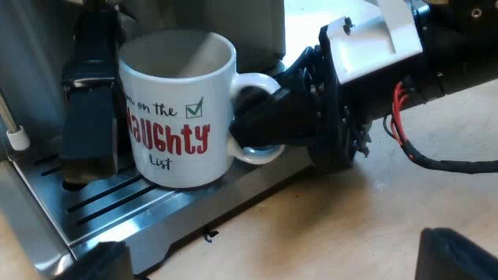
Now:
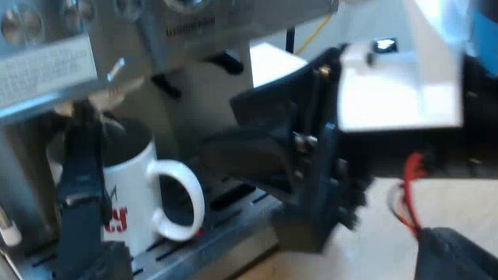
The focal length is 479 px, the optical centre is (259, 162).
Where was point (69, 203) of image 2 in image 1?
[77, 86]
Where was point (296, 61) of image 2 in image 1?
out of view
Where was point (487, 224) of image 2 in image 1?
out of view
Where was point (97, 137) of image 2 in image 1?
[111, 23]
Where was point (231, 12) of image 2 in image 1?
out of view
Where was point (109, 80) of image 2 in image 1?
out of view
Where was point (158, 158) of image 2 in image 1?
hidden
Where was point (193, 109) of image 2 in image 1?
[216, 19]
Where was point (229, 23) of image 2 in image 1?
out of view
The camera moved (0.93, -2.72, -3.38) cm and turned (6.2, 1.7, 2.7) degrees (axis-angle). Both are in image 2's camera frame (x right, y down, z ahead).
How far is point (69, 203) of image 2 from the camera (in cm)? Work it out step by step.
Same point in image 1: (77, 86)
Lens distortion: small
Corrected for the turn = (77, 86) rotated by (-6.2, -1.7, -2.7) degrees = (60, 147)
Disparity in y = 147 - 203 = -56 px
Pixels from centre = 147 - 162 = -15 px
Depth = (focal length * move down - pixels from centre * move ahead) / disparity = (479 * (-2.72) - (-15) * (-3.38)) / (-56) = (-1302.88 - 50.7) / (-56) = -1353.58 / (-56) = 24.2 cm
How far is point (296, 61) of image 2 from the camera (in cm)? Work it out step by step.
Same point in image 1: out of view, so can't triangulate
Estimated depth ~ 87.9 cm
